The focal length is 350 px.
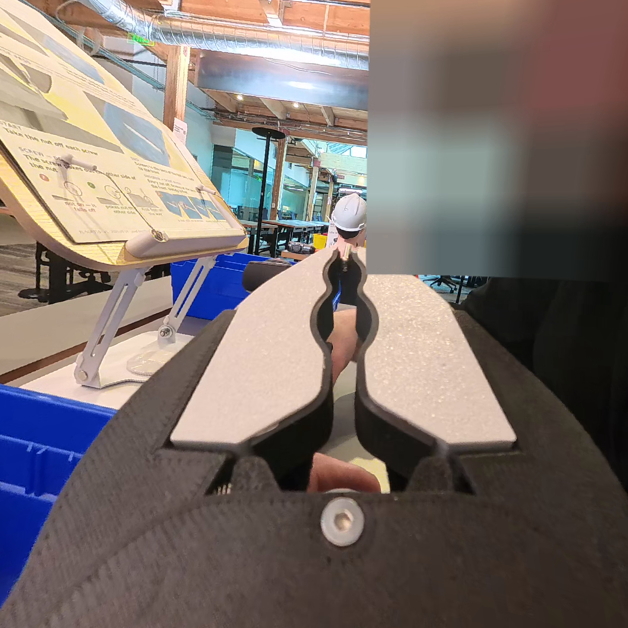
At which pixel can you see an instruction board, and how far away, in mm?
[79,155], 316 mm

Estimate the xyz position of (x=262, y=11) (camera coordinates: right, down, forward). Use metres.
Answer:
(-0.563, -3.476, 3.699)

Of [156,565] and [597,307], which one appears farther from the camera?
[597,307]

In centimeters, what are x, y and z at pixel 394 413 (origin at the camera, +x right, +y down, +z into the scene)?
(1.7, 1.9, 6.9)

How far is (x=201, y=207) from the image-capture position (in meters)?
0.47

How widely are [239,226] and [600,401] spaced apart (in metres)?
0.47

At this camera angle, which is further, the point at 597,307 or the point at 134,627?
the point at 597,307

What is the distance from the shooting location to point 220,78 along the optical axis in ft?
14.14

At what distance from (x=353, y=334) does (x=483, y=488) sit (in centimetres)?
34.6

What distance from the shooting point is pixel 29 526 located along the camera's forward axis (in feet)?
0.70

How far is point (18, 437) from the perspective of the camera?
0.683 ft

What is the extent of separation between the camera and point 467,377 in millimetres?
74

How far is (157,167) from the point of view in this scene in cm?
42.4

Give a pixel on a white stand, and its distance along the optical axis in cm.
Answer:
(109, 335), 36.9 cm

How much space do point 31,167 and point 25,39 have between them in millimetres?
205

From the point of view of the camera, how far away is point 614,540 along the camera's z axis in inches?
1.98

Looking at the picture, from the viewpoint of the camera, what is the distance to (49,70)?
351 mm

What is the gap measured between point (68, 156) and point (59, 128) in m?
0.04

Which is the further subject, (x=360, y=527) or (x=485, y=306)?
(x=485, y=306)
